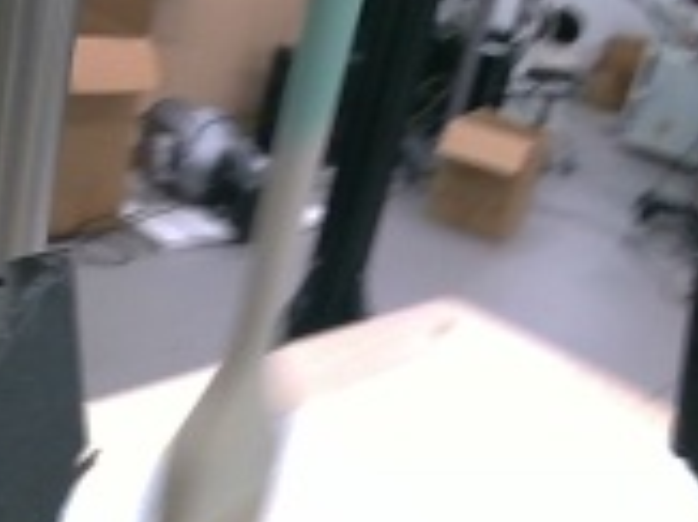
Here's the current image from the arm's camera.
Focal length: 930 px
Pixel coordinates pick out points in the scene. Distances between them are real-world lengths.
direct distance the spot at pixel x=164, y=53–the spot at pixel x=203, y=57:
0.20 m
camera-to-spot at pixel x=164, y=53 distance:
2.98 m
the spot at pixel x=169, y=370 z distance from camera:
1.85 m
distant one of the spot at pixel x=627, y=237, the spot at pixel x=588, y=275:
the spot at pixel x=627, y=237
the spot at pixel x=233, y=27 distance from viewpoint:
3.22 m
range to the spot at pixel x=520, y=151:
3.03 m
